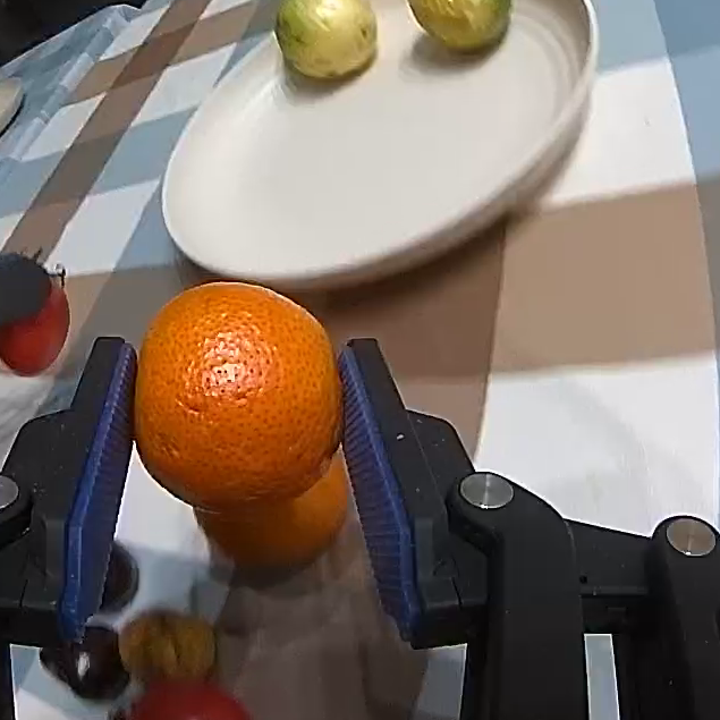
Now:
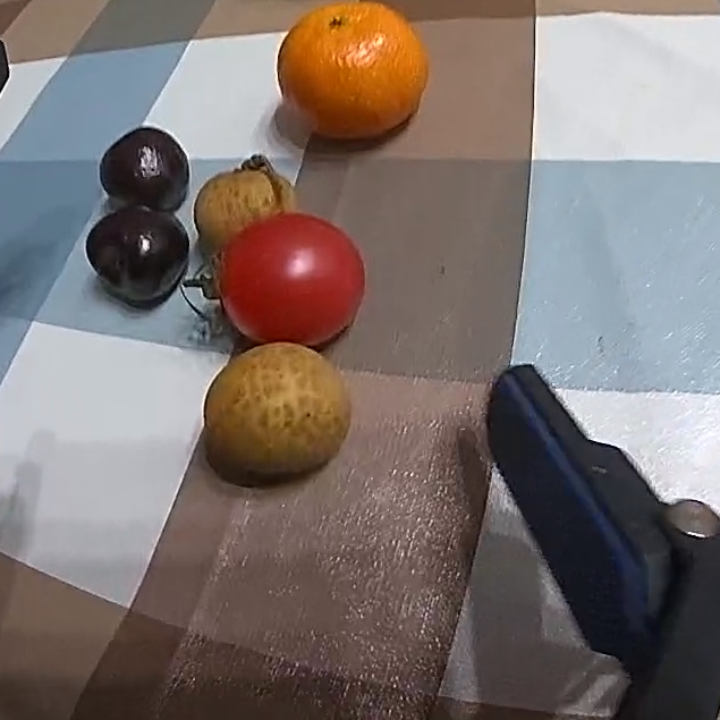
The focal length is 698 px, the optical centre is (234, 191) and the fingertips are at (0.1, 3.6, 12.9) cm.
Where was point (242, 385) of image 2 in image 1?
out of view
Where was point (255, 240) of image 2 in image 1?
[161, 702]
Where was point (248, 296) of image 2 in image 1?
out of view
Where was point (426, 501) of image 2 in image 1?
out of view
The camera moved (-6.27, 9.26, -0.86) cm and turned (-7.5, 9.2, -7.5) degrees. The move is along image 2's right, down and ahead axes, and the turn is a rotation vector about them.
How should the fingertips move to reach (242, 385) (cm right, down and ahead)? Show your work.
Same point in image 1: out of view, so can't triangulate
Depth ≈ 12.9 cm
Right of the camera = (x - centre x) × depth / focal length = (242 - 234) × 12.9 / 698 = 0.1 cm
Down from the camera = (y - centre y) × depth / focal length = (385 - 191) × 12.9 / 698 = 3.6 cm
Offset = (right, down, depth) - fingertips = (0.1, 3.6, 12.9) - (0.1, 3.6, 12.9) = (0.0, 0.0, 0.0) cm
Between the fingers? yes
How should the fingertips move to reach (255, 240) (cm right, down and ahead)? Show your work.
Same point in image 1: (161, 702)
Lens distortion: too large to triangulate
Depth ≈ 15.0 cm
Right of the camera = (x - centre x) × depth / focal length = (255 - 234) × 15.0 / 698 = 0.5 cm
Down from the camera = (y - centre y) × depth / focal length = (240 - 191) × 15.0 / 698 = 1.1 cm
Offset = (right, down, depth) - fingertips = (0.5, 1.1, 15.0) - (0.1, 3.6, 12.9) = (0.4, -2.5, 2.1) cm
Between the fingers? no
